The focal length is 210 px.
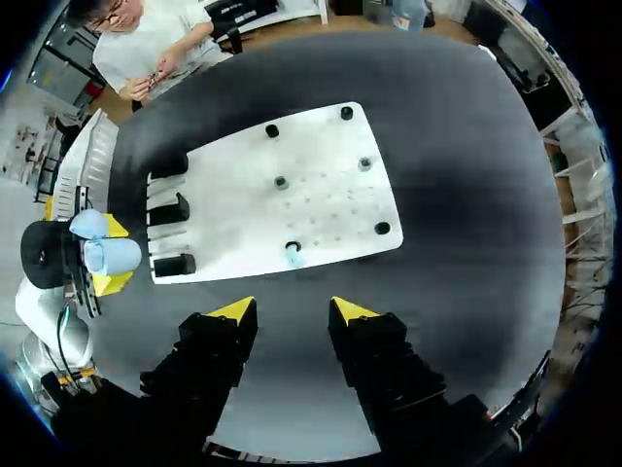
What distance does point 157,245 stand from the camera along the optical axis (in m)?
0.220

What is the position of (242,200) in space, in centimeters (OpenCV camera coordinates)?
(-5.8, -2.6, 20.3)

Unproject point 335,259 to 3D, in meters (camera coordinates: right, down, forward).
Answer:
(0.032, 0.029, 0.182)

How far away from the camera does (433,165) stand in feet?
0.580

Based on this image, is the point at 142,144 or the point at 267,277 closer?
the point at 267,277

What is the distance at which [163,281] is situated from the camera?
0.214m

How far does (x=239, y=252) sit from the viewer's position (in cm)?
19.8

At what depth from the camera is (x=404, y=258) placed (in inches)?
6.87

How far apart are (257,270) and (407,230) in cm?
15.0

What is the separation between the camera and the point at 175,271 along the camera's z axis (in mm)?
187

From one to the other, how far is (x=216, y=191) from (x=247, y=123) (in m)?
0.091

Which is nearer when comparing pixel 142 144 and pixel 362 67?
pixel 362 67

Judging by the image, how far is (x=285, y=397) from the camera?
0.178 meters

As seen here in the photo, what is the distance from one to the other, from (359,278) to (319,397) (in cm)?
14.8

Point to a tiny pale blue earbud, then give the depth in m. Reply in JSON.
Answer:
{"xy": [293, 255], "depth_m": 0.179}

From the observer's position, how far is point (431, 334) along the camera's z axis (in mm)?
159

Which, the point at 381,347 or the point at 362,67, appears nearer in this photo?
the point at 381,347

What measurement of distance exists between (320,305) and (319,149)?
0.151 meters
